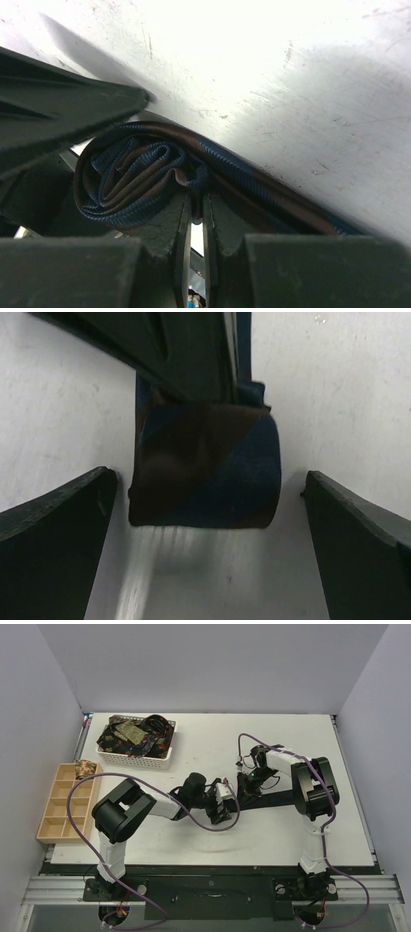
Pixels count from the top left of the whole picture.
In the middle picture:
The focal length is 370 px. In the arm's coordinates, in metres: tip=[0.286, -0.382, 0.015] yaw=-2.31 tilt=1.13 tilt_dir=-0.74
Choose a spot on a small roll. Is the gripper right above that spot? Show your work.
Small roll: pixel (207, 473)
Spot straight below the gripper: (208, 478)
Gap right in the image ≈ 0.001 m
Gap up in the image ≈ -0.002 m
Image right, in the arm's axes = (cos(yaw), sin(yaw)) = (cos(-2.31), sin(-2.31)) = (-0.674, -0.739)
Image up, in the arm's axes = (-sin(yaw), cos(yaw)) = (0.739, -0.674)
Move = gap right × image right + gap up × image up = 0.001 × (-0.674, -0.739) + (-0.002) × (0.739, -0.674) = (-0.002, 0.001) m
Goal = tip + move = (0.286, -0.382) + (-0.002, 0.001) = (0.284, -0.381) m
Length of the move = √((-0.002)² + 0.001²) = 0.002 m
Lined up (within 0.02 m)? 0.002 < 0.02, so yes
